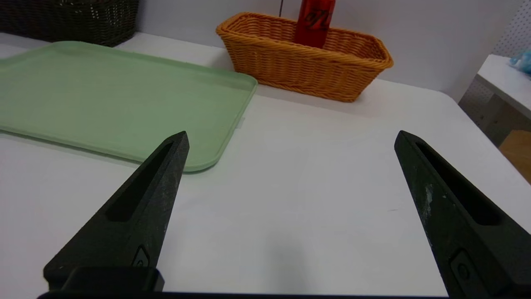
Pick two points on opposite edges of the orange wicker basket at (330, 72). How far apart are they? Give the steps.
Physical size: about 25.3 cm
Edge pixels: (223, 42), (380, 72)
Apparent size = sqrt((380 - 223)^2 + (72 - 42)^2) = 160 px
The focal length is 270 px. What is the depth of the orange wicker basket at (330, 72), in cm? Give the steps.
Distance from the camera = focal length * physical size / apparent size = 270 * 25.3 / 160 = 42.7 cm
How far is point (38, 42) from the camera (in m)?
0.508
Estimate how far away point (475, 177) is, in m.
0.353
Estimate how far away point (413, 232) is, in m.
0.265
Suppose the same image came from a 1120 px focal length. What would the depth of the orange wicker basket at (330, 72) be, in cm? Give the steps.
Distance from the camera = focal length * physical size / apparent size = 1120 * 25.3 / 160 = 177.1 cm
